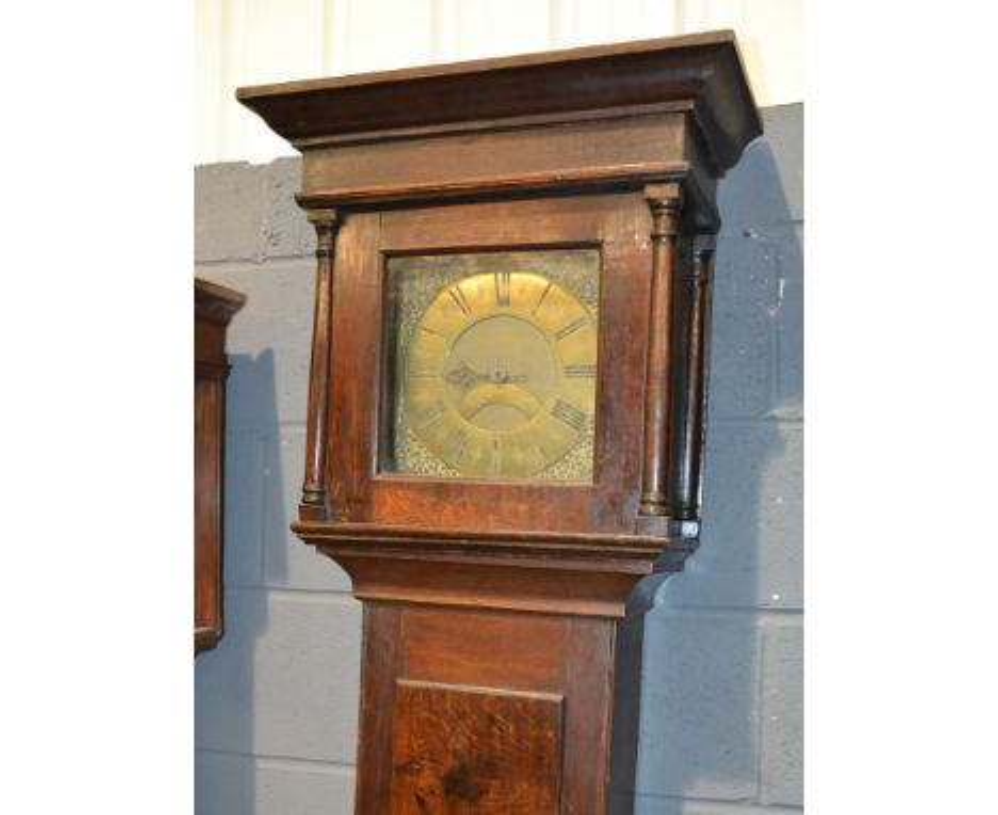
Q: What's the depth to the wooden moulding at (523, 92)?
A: Approx. 70.9 inches
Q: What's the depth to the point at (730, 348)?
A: Approx. 80.1 inches
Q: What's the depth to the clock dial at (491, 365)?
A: Approx. 73.8 inches
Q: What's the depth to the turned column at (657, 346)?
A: Approx. 69.9 inches
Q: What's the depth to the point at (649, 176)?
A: Approx. 69.8 inches
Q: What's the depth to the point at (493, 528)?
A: Approx. 72.2 inches
